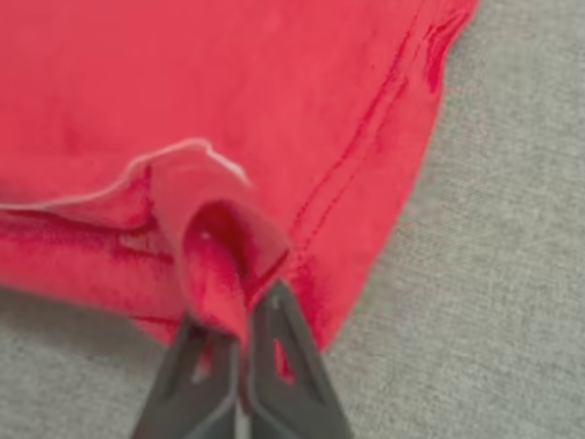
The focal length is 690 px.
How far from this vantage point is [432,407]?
0.510 ft

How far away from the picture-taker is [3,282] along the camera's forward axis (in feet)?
0.50

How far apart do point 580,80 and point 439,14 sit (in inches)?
1.79

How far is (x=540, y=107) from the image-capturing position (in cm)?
20.1

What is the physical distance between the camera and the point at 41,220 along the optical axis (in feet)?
0.50

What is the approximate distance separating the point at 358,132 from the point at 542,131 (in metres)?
0.06

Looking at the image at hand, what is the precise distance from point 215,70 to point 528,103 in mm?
88

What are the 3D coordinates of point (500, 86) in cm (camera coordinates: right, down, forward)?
(5.8, -3.8, 20.3)

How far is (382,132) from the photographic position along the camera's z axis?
17.4 cm

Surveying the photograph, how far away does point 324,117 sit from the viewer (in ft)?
0.57

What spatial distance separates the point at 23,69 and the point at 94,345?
0.279 ft

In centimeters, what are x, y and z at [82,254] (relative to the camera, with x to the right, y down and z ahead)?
(-4.7, 0.8, 14.8)

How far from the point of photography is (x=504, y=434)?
0.506 ft

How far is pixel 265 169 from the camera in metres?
0.16

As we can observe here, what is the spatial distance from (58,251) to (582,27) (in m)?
0.17

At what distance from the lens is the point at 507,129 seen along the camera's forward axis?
0.20 m

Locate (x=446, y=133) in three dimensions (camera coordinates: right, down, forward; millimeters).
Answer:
(41, -23, 193)

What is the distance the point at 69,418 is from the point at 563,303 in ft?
0.39
